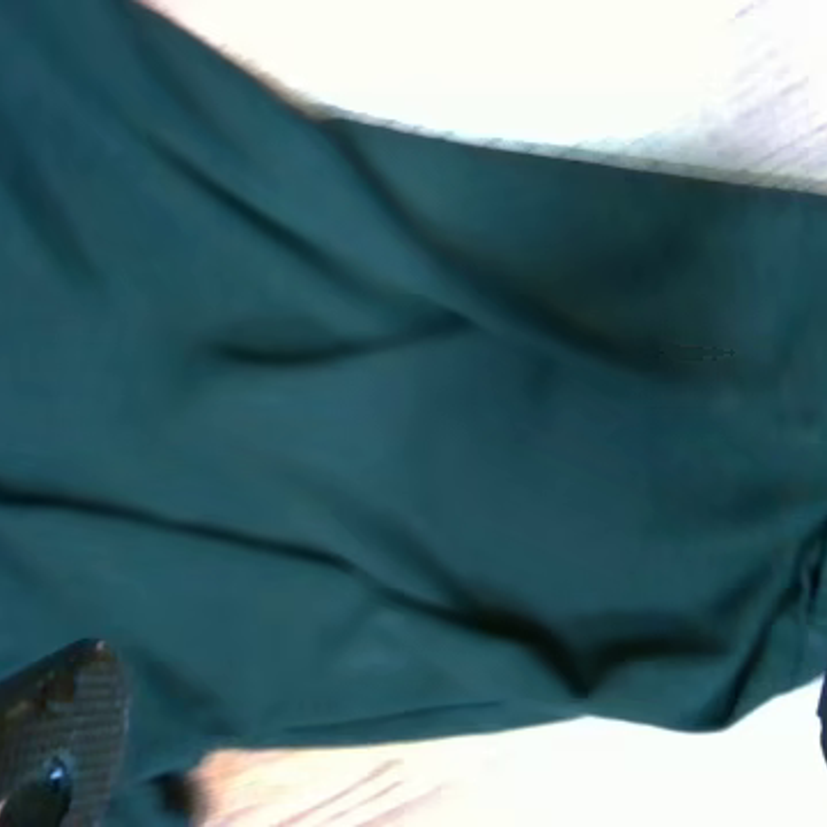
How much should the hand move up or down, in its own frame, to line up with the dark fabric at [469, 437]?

Down: 2.5 inches.

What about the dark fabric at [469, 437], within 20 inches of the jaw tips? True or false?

True.

